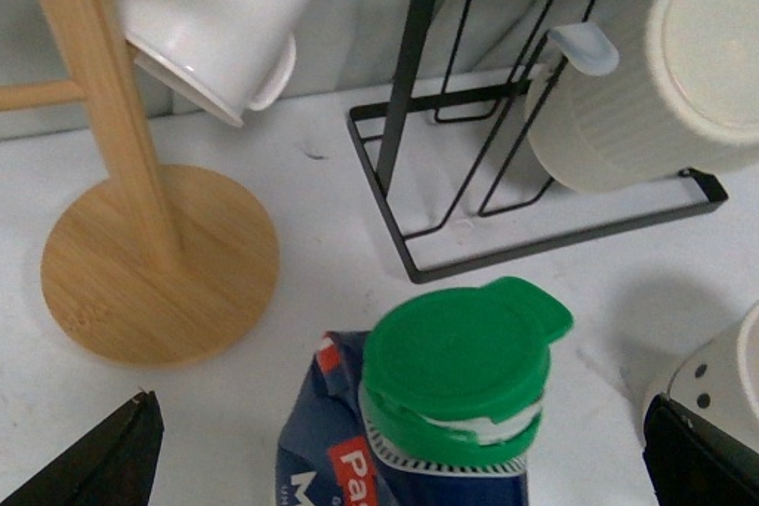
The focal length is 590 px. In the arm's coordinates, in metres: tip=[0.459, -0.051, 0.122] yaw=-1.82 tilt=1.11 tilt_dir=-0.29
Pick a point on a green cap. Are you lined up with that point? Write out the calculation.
Green cap: pixel (457, 361)
Spot straight below the gripper: (390, 398)
Offset right in the picture ~ 0.010 m
Offset up in the picture ~ 0.002 m
Picture right, in the arm's axes = (cos(yaw), sin(yaw)) = (cos(-1.82), sin(-1.82)) = (-0.247, -0.969)
Picture up, in the arm's axes = (-sin(yaw), cos(yaw)) = (0.969, -0.247)
Move = offset right * picture right + offset up * picture up = 0.010 * (-0.247, -0.969) + 0.002 * (0.969, -0.247) = (-0.001, -0.010) m
New position = tip + move = (0.459, -0.051) + (-0.001, -0.010) = (0.458, -0.061) m
Distance to move = sqrt((-0.001)**2 + (-0.010)**2) = 0.010 m
Lined up (within 0.02 m)? 0.010 < 0.02, so yes
